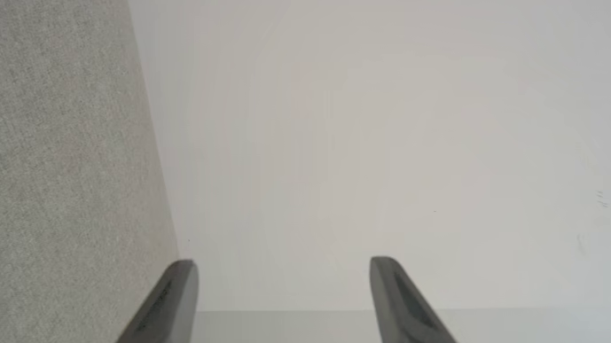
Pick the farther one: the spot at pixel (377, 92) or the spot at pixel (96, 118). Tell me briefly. My answer is the spot at pixel (377, 92).
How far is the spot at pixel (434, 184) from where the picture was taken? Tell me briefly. Around 0.618 meters.
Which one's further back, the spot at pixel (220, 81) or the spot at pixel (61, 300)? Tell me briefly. the spot at pixel (220, 81)
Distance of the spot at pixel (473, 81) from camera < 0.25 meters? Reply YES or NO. NO.
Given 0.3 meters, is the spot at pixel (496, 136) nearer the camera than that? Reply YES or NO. NO.
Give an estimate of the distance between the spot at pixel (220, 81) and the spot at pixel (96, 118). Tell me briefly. The distance is about 0.304 meters.
